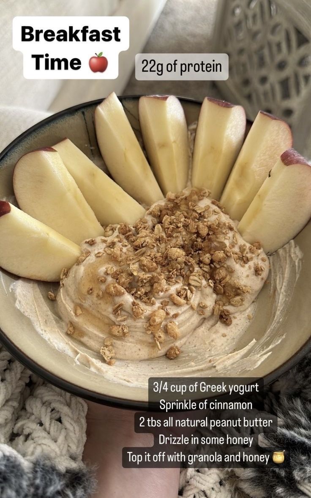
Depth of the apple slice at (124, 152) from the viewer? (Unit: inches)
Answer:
13.4 in.
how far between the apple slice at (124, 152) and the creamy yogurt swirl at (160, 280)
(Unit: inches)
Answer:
3.2 in.
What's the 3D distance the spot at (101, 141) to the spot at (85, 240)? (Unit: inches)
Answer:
2.4 in.
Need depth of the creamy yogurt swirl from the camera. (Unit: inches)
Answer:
11.9 in.
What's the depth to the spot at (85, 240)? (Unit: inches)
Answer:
12.7 in.
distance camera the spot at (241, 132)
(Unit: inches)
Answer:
13.4 in.
